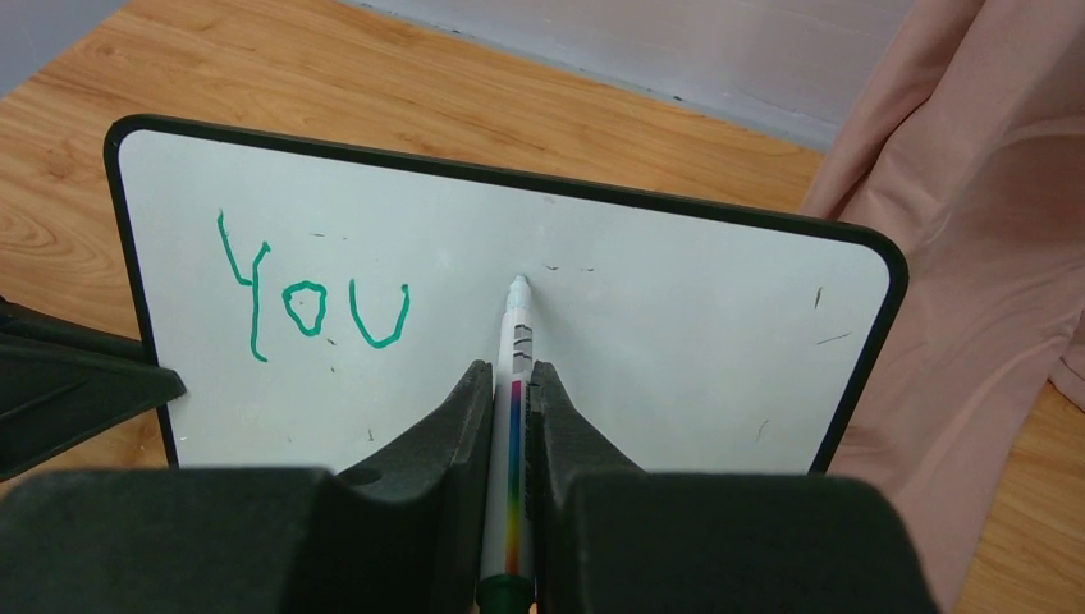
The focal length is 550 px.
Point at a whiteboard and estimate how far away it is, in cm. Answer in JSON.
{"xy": [713, 307], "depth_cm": 19.7}
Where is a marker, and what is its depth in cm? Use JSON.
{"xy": [507, 569], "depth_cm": 8.4}
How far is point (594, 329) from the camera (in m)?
0.208
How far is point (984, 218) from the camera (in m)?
0.239
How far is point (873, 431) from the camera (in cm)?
26.2
